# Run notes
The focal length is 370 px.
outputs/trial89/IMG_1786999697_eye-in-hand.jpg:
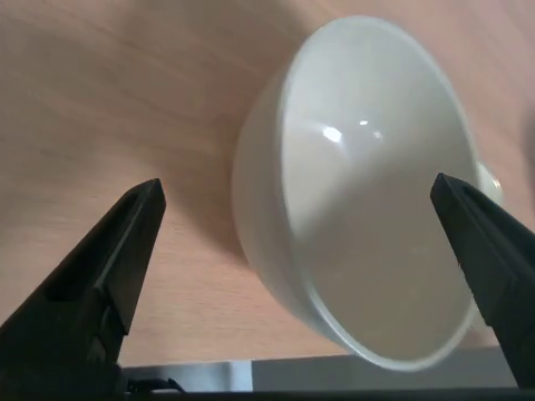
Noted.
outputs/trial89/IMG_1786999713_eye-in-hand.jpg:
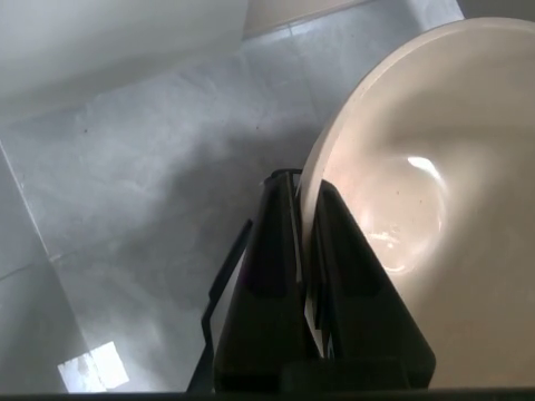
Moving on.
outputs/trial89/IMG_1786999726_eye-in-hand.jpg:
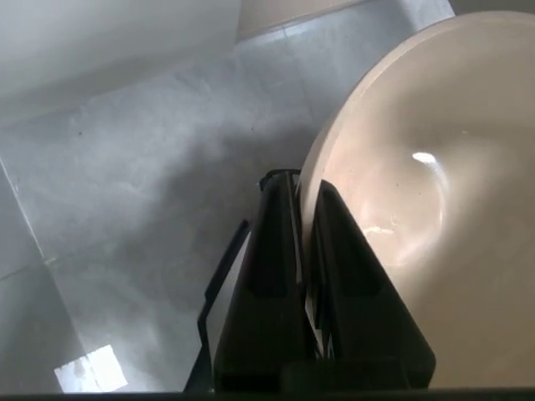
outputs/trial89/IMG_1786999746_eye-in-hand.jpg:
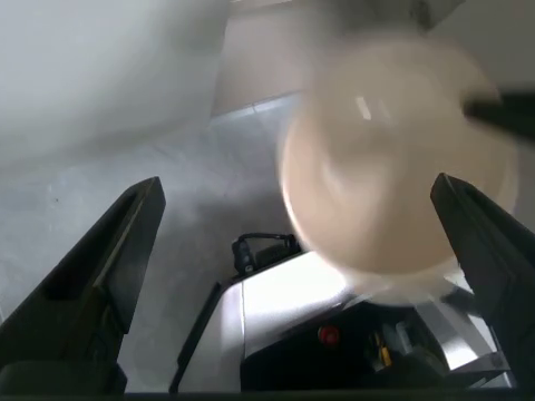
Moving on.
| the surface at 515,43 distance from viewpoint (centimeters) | 46.4 |
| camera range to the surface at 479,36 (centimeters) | 50.1 |
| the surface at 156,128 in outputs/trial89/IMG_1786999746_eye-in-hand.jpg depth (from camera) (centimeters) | 55.4 |
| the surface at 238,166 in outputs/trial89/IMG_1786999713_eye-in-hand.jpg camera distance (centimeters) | 68.1 |
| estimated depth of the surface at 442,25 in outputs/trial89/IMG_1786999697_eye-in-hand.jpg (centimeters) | 38.9 |
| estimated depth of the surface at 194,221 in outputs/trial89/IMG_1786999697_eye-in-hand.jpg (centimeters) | 15.3 |
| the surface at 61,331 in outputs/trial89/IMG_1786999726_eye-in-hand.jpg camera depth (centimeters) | 63.6 |
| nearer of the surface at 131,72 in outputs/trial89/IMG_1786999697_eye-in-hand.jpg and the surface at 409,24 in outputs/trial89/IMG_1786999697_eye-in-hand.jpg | surface at 131,72 in outputs/trial89/IMG_1786999697_eye-in-hand.jpg |
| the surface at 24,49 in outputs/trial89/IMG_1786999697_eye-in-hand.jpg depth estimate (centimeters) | 12.0 |
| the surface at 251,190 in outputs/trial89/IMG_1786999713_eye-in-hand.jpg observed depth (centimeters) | 69.1 |
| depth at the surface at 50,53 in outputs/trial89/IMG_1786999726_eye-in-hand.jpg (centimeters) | 33.9 |
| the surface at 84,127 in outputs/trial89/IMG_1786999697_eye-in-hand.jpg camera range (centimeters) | 12.9 |
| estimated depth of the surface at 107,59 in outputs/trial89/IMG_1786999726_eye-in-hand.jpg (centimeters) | 40.1 |
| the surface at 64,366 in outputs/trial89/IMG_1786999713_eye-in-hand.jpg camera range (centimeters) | 60.4 |
